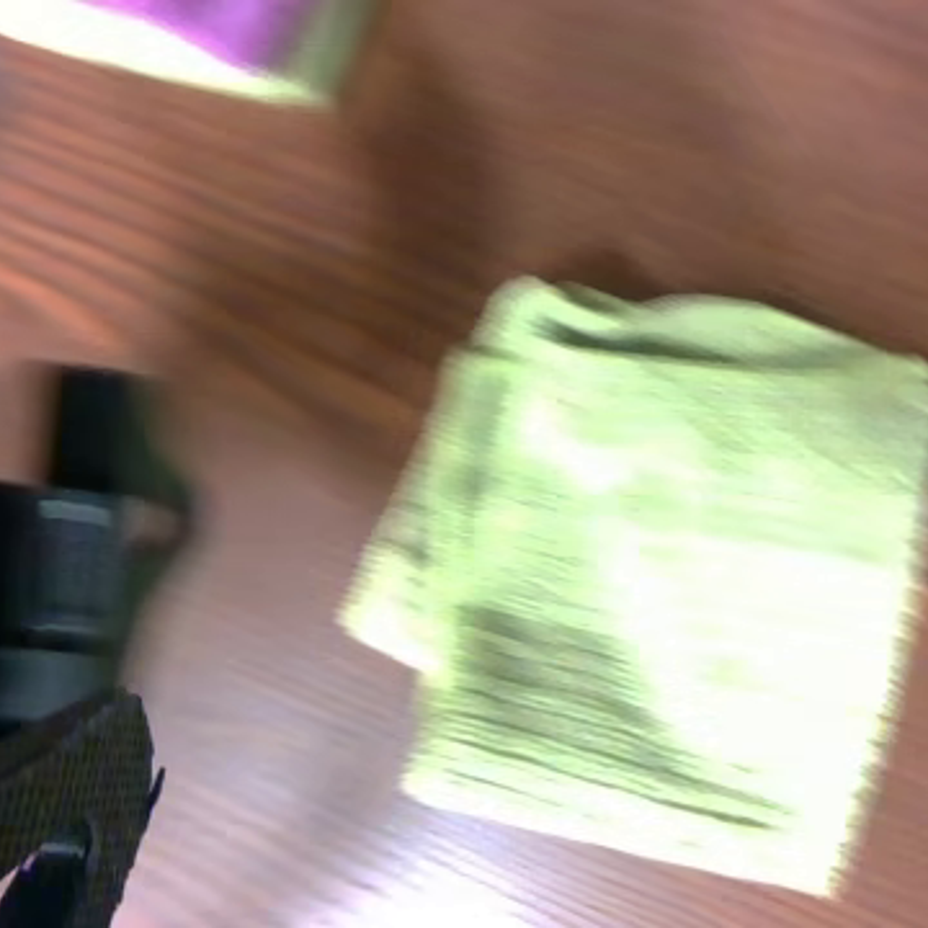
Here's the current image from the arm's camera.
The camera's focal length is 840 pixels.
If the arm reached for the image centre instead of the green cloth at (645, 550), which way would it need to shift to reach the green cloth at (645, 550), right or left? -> Right.
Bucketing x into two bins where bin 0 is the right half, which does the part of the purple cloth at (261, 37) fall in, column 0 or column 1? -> Column 1.
